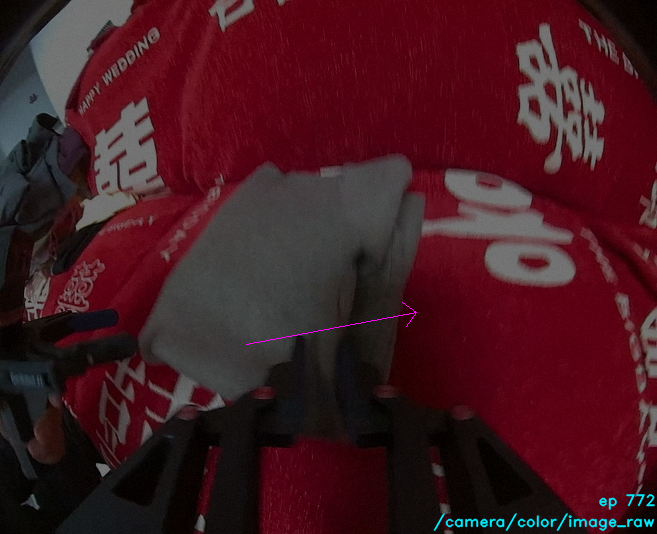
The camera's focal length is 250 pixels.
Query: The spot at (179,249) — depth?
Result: 32.3 cm, roughly.
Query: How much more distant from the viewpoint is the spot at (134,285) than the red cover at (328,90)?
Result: I'd say 5.2 cm.
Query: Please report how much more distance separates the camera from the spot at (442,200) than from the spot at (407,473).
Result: Depth difference is 23.0 cm.
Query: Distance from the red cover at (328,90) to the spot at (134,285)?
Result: Best guess: 38.1 cm.
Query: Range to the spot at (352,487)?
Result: I'd say 11.9 cm.
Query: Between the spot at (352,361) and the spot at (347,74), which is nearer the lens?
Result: The spot at (352,361) is closer to the camera.
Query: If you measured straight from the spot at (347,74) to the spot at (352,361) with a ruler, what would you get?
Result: About 31.3 cm.
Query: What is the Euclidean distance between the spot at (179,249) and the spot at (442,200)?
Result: Approximately 35.9 cm.
